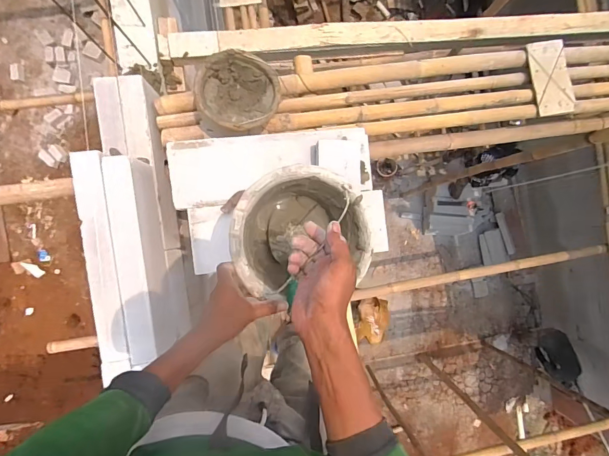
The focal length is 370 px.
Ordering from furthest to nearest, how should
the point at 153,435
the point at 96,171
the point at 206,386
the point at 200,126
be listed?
the point at 200,126 → the point at 96,171 → the point at 206,386 → the point at 153,435

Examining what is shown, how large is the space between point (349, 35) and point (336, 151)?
2.356ft

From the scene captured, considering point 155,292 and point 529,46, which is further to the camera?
point 529,46

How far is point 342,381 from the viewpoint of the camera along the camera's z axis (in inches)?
15.85

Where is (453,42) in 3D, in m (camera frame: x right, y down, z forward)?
(0.660, -0.823, 1.572)

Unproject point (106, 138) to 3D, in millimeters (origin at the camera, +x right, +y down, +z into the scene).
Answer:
(-653, -302, 1313)

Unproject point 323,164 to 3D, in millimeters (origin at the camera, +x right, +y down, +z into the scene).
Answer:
(60, -187, 1089)

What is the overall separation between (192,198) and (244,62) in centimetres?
47.5

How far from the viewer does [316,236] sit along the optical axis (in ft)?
1.66

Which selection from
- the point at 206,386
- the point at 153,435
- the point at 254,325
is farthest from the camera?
the point at 254,325

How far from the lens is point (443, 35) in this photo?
156.1 cm

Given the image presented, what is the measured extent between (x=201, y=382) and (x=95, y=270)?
26.81 inches

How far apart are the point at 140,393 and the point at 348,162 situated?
32.10 inches

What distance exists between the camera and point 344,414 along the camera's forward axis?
0.40m

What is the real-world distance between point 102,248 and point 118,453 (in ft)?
2.68

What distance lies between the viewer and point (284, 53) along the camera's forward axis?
5.018 ft

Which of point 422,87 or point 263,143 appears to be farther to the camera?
point 422,87

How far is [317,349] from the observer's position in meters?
0.41

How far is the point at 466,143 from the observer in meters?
1.57

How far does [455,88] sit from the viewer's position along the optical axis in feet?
4.56

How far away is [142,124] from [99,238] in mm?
432

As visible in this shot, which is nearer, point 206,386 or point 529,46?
point 206,386

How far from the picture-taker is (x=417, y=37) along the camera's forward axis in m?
1.55
